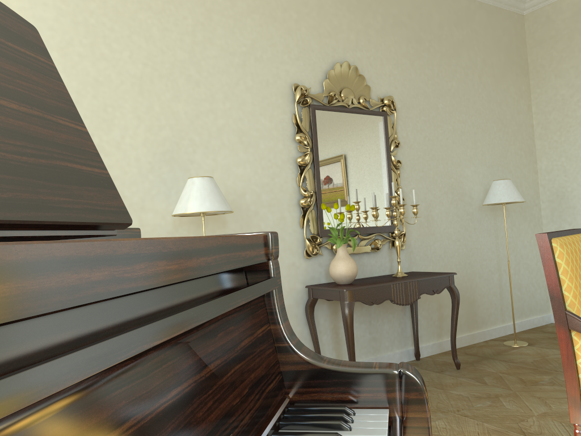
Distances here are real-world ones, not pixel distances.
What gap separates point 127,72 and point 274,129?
113cm

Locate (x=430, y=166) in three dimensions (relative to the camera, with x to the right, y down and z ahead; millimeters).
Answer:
(1313, -487, 4723)

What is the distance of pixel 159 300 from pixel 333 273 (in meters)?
3.14

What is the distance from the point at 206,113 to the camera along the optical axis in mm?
3525

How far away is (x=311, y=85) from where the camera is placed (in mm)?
4035

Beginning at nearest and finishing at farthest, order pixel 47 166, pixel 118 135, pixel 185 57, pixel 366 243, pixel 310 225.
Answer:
pixel 47 166, pixel 118 135, pixel 185 57, pixel 310 225, pixel 366 243

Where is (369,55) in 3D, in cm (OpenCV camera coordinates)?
(69, -142, 440)

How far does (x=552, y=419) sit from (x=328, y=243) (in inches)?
74.4

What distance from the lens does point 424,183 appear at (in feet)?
15.3

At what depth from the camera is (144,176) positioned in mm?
3257

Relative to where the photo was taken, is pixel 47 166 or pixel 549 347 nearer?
pixel 47 166

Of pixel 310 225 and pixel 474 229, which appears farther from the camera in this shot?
pixel 474 229

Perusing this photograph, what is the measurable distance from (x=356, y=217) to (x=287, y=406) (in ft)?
10.9

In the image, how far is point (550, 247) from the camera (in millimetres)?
2088

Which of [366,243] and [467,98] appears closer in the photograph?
[366,243]

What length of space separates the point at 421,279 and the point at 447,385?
0.78 meters

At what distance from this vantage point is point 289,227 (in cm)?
383

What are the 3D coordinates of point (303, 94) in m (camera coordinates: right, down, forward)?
(0.11, -0.97, 3.97)

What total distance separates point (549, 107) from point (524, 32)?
93cm

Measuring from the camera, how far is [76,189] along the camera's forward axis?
48cm

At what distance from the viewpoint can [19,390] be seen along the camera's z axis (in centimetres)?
28

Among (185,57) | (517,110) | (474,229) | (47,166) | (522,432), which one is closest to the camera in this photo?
(47,166)

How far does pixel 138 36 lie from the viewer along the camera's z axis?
3301 mm
